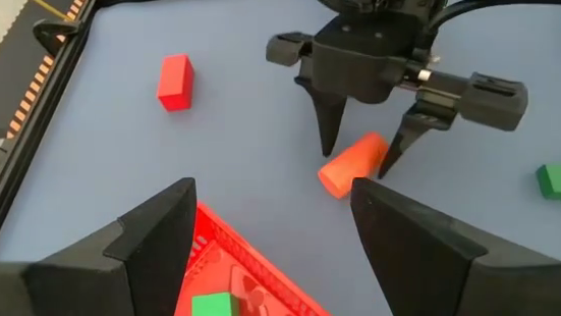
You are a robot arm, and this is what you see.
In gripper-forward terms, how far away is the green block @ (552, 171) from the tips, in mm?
It's 133 mm.
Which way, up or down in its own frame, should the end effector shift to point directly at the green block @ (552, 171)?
The gripper should go down.
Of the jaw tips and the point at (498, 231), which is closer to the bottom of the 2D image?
The point at (498, 231) is nearer the bottom of the 2D image than the jaw tips.
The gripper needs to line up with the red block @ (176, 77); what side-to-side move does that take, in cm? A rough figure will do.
9 cm left, roughly.
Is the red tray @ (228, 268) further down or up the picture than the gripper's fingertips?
The red tray @ (228, 268) is further down in the picture.
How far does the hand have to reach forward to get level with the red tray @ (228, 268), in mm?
The red tray @ (228, 268): 127 mm.
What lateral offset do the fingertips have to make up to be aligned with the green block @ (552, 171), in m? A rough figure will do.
0.23 m right.
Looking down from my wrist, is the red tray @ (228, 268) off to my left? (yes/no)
Yes.
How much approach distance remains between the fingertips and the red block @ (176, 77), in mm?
It's 270 mm.
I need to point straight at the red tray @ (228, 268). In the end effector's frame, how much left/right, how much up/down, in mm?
Move 24 mm left and 143 mm down.
